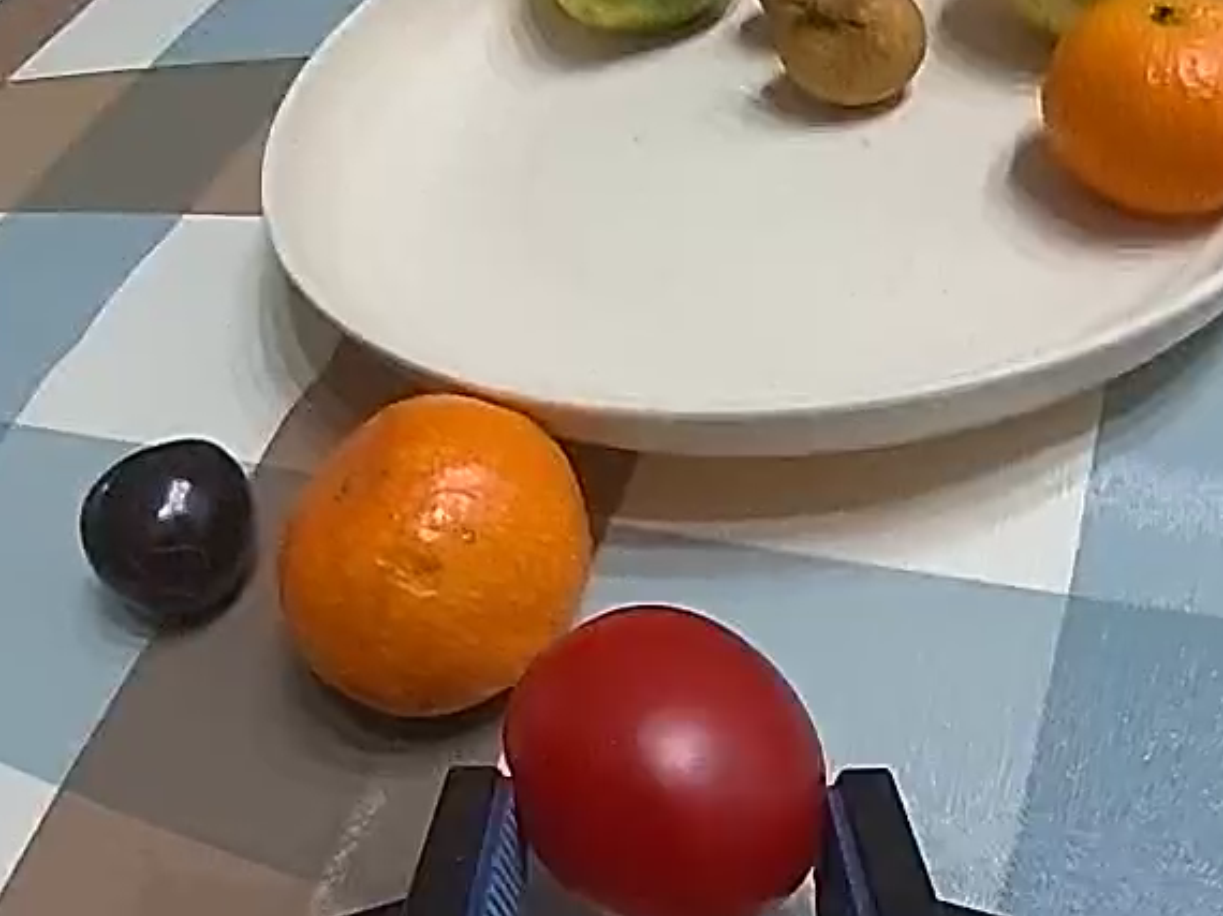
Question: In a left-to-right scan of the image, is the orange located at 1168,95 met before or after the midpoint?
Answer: after

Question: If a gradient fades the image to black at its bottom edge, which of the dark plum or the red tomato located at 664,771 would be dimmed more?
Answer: the red tomato

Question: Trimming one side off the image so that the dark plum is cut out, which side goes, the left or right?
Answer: left

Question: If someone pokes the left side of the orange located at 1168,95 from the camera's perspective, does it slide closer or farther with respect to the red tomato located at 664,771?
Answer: farther

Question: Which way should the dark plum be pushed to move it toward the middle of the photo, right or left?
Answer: right

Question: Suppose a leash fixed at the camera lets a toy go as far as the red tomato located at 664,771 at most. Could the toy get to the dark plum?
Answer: no

